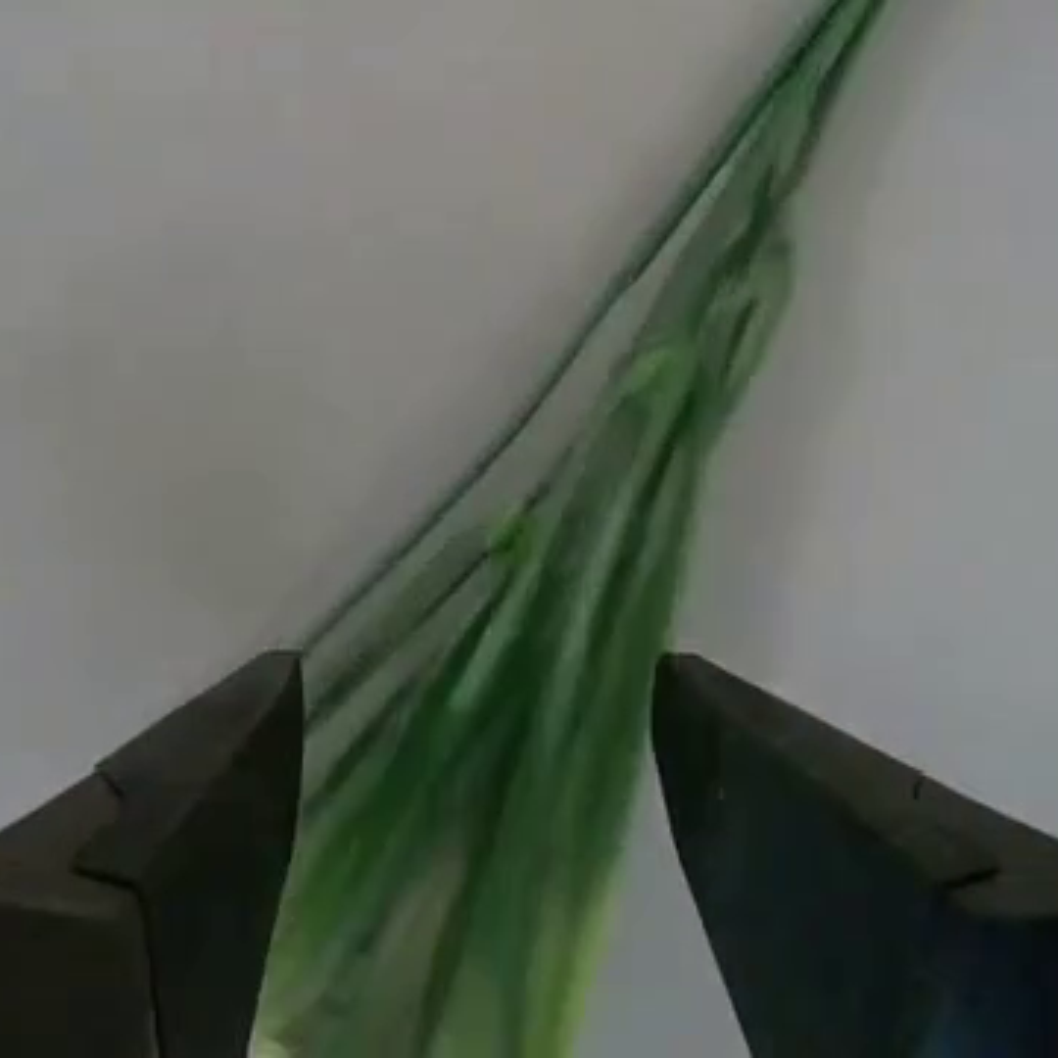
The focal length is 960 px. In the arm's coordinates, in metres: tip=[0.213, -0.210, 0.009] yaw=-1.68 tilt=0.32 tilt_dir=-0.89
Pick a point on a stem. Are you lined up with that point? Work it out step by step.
Stem: at (545, 648)
Spot straight below the gripper: (441, 659)
Offset right in the picture ≈ 0.015 m
Offset up in the picture ≈ 0.001 m
Picture right, in the arm's axes = (cos(yaw), sin(yaw)) = (cos(-1.68), sin(-1.68)) = (-0.109, -0.994)
Picture up, in the arm's axes = (-sin(yaw), cos(yaw)) = (0.994, -0.109)
Move = offset right × picture right + offset up × picture up = 0.015 × (-0.109, -0.994) + 0.001 × (0.994, -0.109) = (-0.001, -0.015) m
New position = tip + move = (0.213, -0.210) + (-0.001, -0.015) = (0.212, -0.225) m
Length of the move = √((-0.001)² + (-0.015)²) = 0.015 m
Lined up (within 0.02 m)? 0.015 < 0.02, so yes
